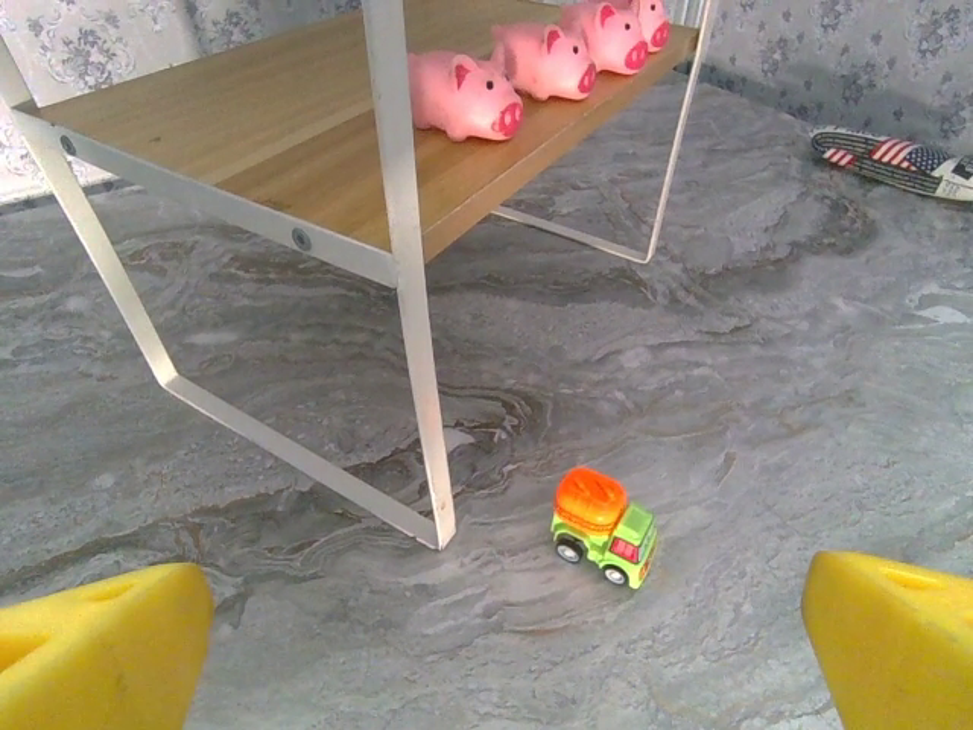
1. Width of the orange-top truck seen at (602, 528) please.
Maybe 36 mm.
2. How long is the orange-top truck seen at (602, 528) physically?
Somewhere around 50 mm.
3. Which of these is closer to the viewer: the pink pig seen at (464, 98) or the orange-top truck seen at (602, 528)?
That's the pink pig.
